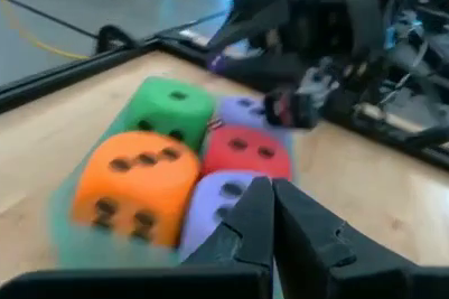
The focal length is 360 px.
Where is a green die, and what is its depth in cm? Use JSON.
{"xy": [170, 108], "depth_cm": 36.2}
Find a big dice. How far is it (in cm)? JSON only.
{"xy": [140, 174], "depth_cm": 26.5}
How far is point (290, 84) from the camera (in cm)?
34.1
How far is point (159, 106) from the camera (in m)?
0.360
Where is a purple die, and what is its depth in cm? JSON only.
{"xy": [220, 188], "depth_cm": 27.1}
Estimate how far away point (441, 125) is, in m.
0.616
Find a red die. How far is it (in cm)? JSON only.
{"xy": [242, 150], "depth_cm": 33.5}
